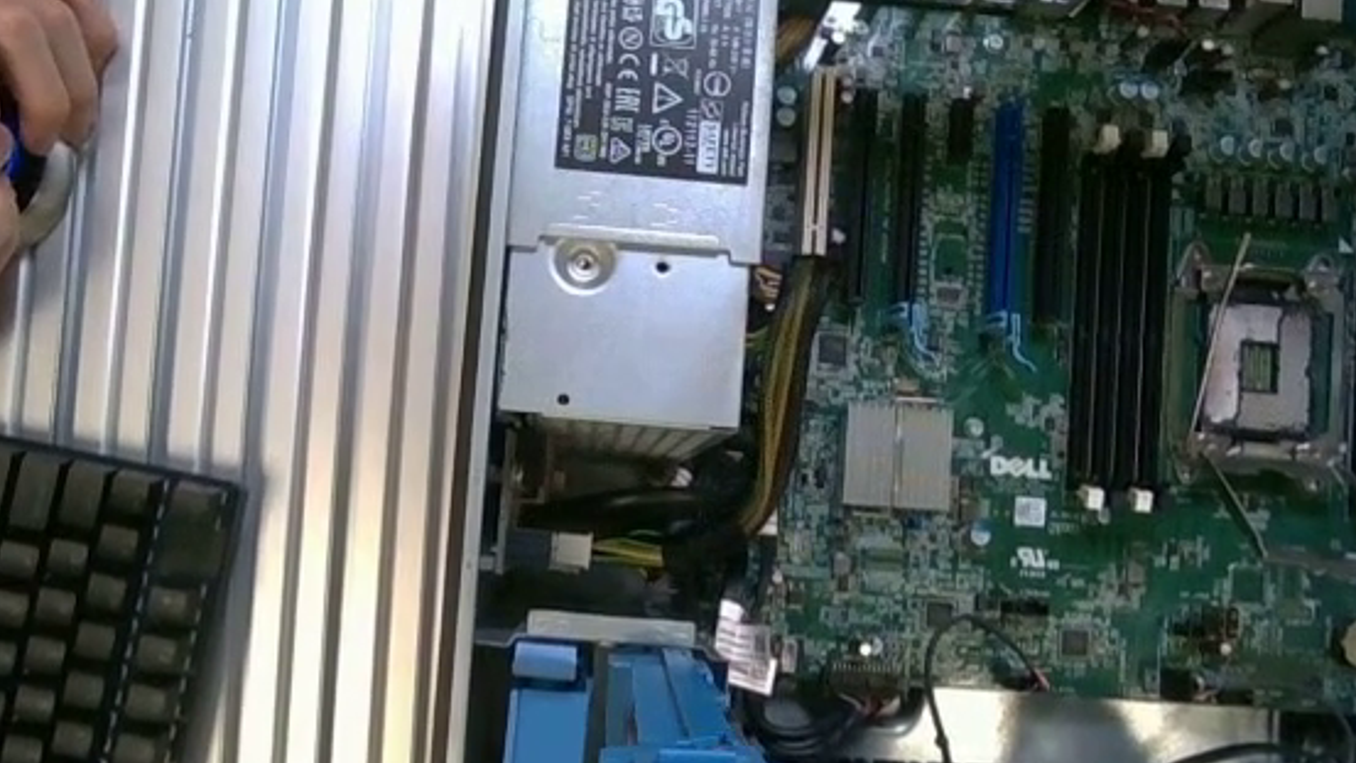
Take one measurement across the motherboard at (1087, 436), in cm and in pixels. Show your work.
Actual span ≈ 28.4 cm
Edge pixels: (1083, 693), (1096, 19)
Span in pixels = √((1096 − 1083)² + (693 − 19)²) = 674 px
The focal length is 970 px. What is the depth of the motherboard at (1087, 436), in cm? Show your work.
Distance from the camera = focal length × actual span / span in pixels = 970 × 28.4 / 674 = 40.9 cm
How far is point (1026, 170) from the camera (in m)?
0.400
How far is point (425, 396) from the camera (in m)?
0.411
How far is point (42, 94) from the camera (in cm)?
36.5
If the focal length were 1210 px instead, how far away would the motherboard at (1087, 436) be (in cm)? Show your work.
Distance from the camera = focal length × actual span / span in pixels = 1210 × 28.4 / 674 = 51.0 cm
